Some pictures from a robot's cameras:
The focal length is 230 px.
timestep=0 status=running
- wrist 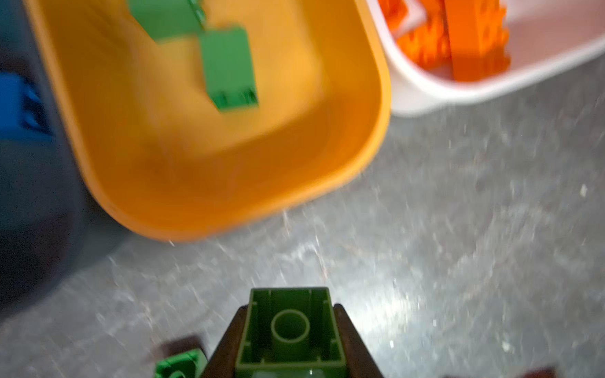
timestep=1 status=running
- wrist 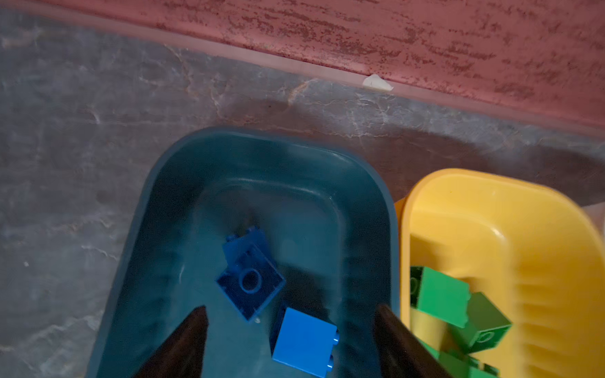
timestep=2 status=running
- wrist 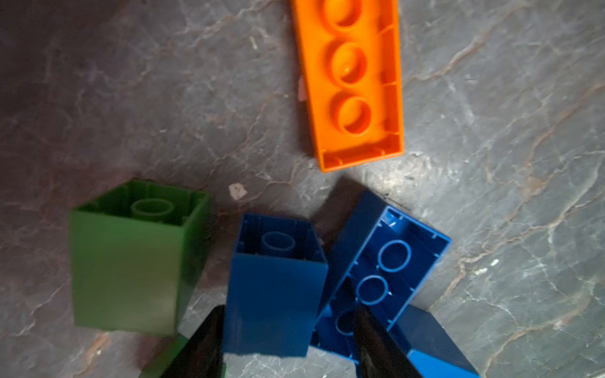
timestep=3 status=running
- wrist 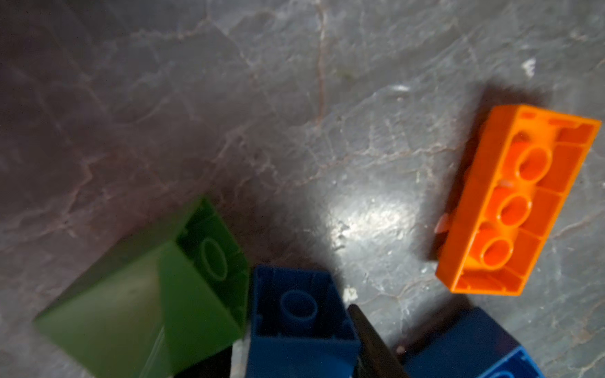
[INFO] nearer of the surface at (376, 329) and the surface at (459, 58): The surface at (459, 58)
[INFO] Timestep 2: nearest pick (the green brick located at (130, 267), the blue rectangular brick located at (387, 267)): The green brick
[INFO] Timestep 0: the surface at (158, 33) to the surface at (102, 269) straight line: 17.1 cm
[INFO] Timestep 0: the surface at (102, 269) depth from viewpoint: 16.8 cm
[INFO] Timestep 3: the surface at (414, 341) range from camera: 11.7 cm
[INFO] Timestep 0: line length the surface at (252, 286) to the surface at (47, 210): 16.1 cm
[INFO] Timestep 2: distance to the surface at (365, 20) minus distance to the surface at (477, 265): -4.9 cm
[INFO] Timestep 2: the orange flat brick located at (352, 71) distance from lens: 8.3 cm
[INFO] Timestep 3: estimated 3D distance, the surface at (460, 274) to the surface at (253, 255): 8.0 cm
